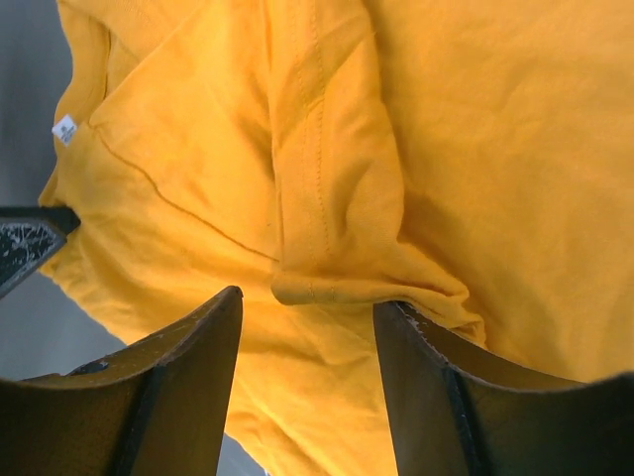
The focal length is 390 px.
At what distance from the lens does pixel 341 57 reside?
124mm

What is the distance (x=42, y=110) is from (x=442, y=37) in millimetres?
233

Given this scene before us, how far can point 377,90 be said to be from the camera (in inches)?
4.90

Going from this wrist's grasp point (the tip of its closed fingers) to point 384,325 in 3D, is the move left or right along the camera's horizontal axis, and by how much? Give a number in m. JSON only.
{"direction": "right", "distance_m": 0.026}

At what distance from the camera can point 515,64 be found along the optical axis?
0.387 feet

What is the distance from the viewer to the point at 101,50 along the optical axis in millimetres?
192

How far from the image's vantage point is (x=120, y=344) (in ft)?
0.783

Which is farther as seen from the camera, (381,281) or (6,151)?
(6,151)

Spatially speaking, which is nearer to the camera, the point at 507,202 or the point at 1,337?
the point at 507,202

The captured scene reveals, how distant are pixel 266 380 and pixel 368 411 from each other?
47 mm

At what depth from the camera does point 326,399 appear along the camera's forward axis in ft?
0.552

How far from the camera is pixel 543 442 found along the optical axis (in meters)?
0.047

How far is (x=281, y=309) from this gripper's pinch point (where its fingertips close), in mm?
23

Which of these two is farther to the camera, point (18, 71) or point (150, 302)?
point (18, 71)

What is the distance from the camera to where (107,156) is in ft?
0.612

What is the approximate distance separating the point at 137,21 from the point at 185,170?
0.072m

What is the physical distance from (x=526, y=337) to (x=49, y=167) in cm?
27.2

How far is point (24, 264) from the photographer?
0.485 ft

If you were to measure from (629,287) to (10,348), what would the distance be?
1.295 feet

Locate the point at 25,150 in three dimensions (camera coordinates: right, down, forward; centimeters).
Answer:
(-18.7, -5.8, 24.6)

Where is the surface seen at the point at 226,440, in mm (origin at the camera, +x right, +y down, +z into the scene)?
(-50, 109, 211)

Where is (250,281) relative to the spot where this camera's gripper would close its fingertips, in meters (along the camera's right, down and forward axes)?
(-0.025, -0.003, 0.020)

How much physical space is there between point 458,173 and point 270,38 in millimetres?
84

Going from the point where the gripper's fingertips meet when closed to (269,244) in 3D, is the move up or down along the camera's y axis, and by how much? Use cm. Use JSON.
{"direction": "up", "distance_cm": 1.9}

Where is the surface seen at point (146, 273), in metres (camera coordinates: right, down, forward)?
(-0.085, 0.016, 0.191)

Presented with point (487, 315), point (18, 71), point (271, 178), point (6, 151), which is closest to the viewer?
point (487, 315)

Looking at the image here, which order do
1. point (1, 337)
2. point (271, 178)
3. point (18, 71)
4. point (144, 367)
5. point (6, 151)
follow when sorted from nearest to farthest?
point (144, 367) → point (271, 178) → point (18, 71) → point (6, 151) → point (1, 337)
